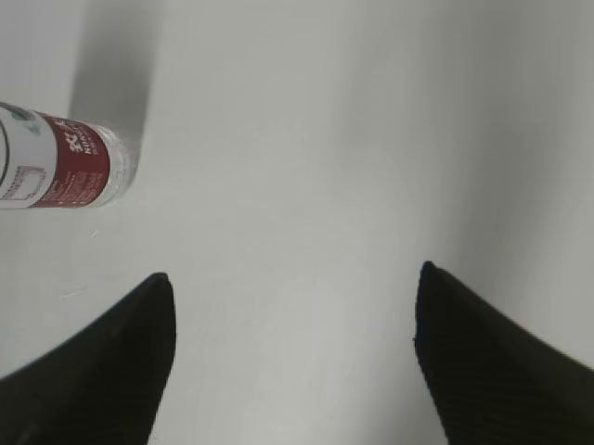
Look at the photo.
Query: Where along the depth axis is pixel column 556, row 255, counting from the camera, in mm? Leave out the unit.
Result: 302
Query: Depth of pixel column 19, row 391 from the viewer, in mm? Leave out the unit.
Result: 69
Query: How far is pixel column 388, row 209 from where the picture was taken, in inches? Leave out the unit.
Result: 12.5
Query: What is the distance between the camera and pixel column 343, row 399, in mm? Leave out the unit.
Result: 328
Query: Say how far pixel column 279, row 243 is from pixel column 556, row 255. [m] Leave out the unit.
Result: 0.186
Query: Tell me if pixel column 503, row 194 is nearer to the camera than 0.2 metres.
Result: no
